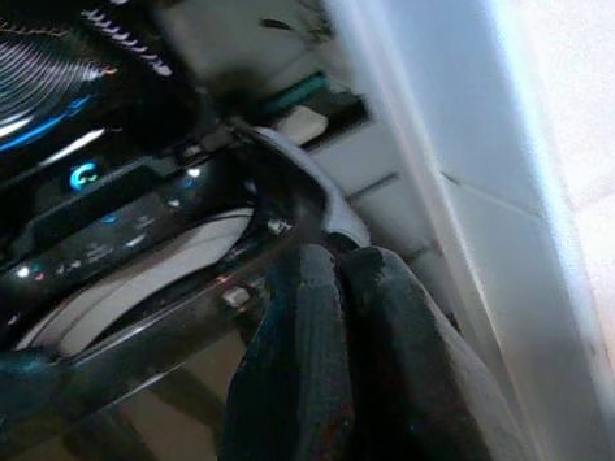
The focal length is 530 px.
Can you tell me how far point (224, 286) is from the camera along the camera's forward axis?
0.467 metres

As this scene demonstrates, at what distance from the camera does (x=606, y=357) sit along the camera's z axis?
1.049 ft

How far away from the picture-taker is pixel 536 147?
27.1 cm

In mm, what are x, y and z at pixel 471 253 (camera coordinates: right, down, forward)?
(131, 19, 425)

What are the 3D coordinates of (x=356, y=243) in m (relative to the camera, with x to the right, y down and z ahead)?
(0.046, 0.013, 0.503)

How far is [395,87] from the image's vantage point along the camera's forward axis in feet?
1.267

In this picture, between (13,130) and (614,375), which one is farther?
(13,130)

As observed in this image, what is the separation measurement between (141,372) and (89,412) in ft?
0.211

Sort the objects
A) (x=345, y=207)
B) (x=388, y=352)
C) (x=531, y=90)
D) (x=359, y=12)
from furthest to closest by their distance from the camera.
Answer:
1. (x=345, y=207)
2. (x=359, y=12)
3. (x=531, y=90)
4. (x=388, y=352)

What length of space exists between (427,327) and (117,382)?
0.475 metres

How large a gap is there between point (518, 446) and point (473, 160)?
297 mm

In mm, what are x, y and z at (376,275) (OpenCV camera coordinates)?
(10, 7, 80)

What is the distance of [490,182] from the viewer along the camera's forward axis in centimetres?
33.1

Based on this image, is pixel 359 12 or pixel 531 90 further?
pixel 359 12

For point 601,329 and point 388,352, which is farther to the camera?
point 601,329

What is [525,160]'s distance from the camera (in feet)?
0.918

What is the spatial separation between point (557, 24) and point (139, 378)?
432 millimetres

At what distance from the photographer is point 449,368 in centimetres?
6.3

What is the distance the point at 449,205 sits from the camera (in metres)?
0.417

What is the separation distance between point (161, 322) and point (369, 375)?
43.4 cm

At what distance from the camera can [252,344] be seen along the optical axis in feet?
0.232

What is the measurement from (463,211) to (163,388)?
0.318m

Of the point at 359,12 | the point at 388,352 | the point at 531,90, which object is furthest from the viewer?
the point at 359,12
